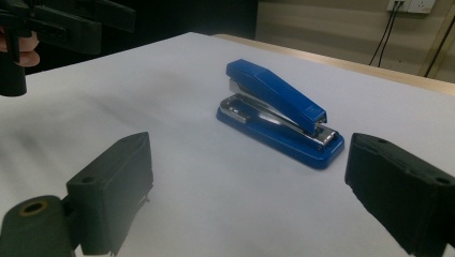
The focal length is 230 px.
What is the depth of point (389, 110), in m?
0.266
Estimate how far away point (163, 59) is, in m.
0.439
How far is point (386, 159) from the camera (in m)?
0.073
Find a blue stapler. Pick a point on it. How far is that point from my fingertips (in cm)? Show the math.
Where the fingertips would meet: pixel (245, 141), depth ≈ 11.2 cm
Blue stapler: pixel (267, 109), depth ≈ 23.1 cm
Ahead = object depth - fingertip depth = 23.1 - 11.2 = 11.9 cm
Right of the fingertips ≈ 3.1 cm
Down from the fingertips ≈ -2.5 cm
Distance = √(ahead² + right² + down²) = √(11.9² + 3.1² + (-2.5)²) = 12.5 cm
